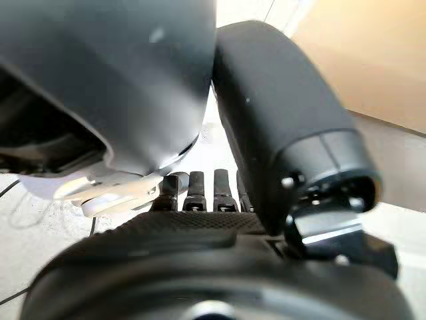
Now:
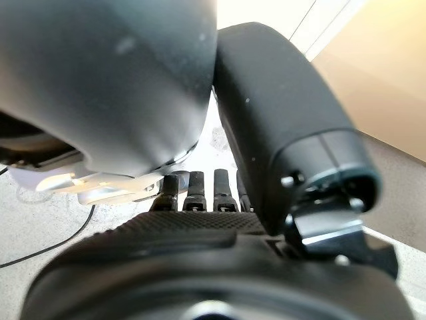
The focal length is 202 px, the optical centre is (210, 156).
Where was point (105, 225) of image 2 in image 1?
hidden
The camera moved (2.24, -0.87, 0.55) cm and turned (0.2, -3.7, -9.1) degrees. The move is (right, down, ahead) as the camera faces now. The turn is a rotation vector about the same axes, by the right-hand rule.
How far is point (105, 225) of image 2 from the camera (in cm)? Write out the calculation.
In image 1: hidden, so can't triangulate
Depth by eye ≈ 59.8 cm
